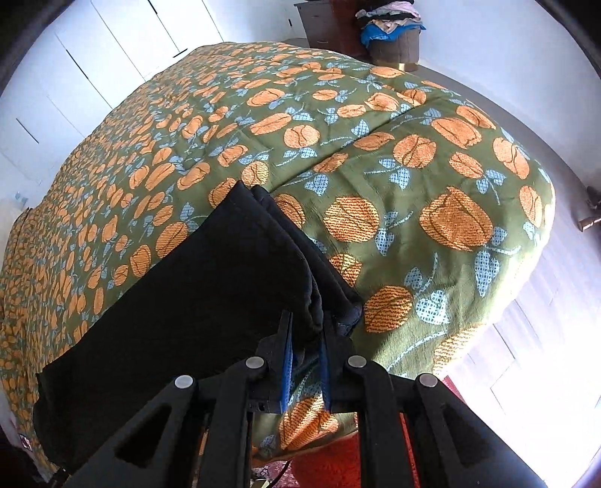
(1) Is the bed @ column 413, row 158 more than 0.1 m from where the picture was taken?
A) No
B) Yes
Solution: B)
(2) Is the point at column 142, row 191 more than 0.1 m from where the picture was taken?
A) No
B) Yes
Solution: B)
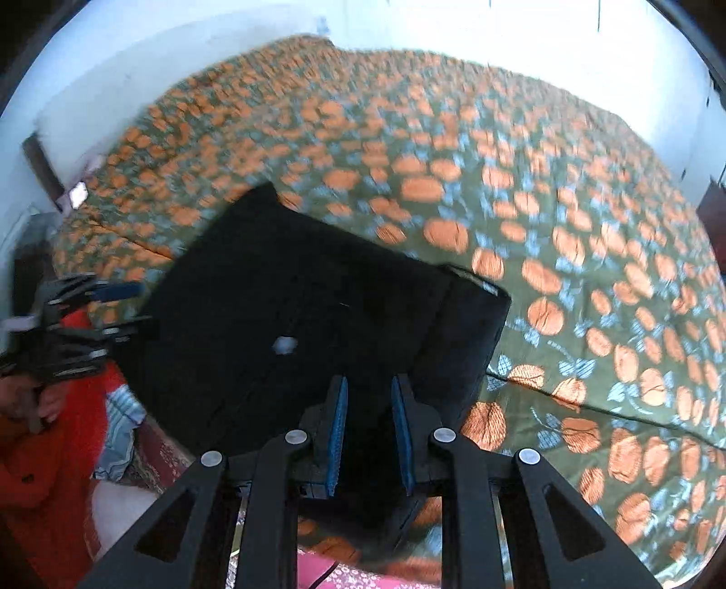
(3) Is the patterned rug @ column 150, row 458 more than 0.4 m from where the picture was taken?
A) Yes
B) No
Solution: B)
(4) Is the point at column 582, row 327 more than 0.4 m from where the picture was taken?
A) Yes
B) No
Solution: B)
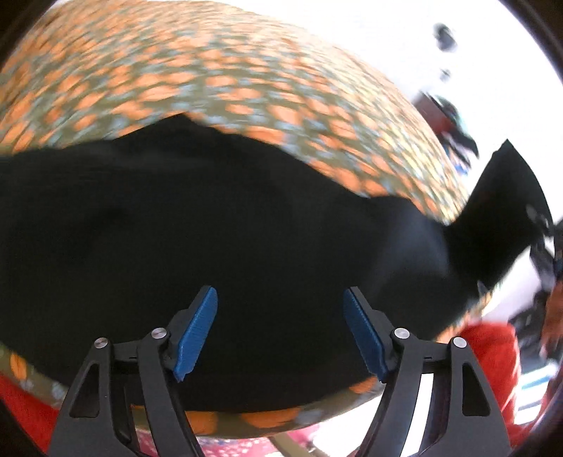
(5) Is the floral bedspread @ column 197, row 70 more than 0.12 m from where the picture was taken?
A) Yes
B) No
Solution: A)
(6) Is the olive-green bedspread @ column 218, row 81 more than 0.2 m from where the picture was taken?
A) Yes
B) No
Solution: A)
